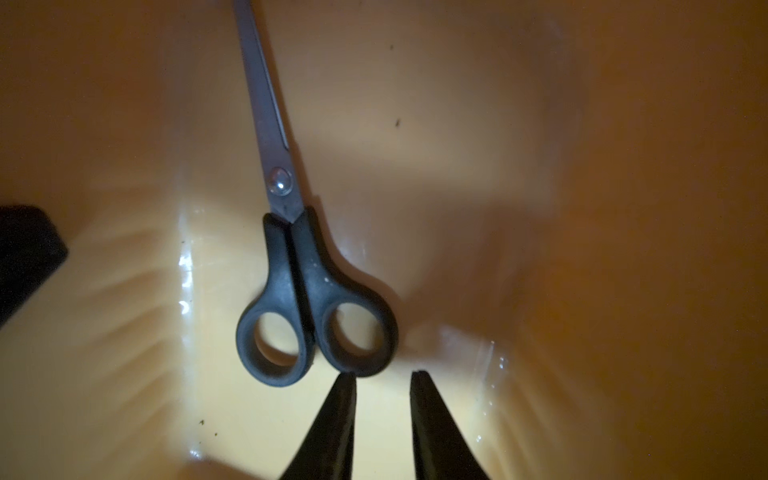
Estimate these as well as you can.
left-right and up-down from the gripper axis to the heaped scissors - left 3.1 cm; up 1.9 cm
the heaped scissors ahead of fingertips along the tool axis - 3.1 cm
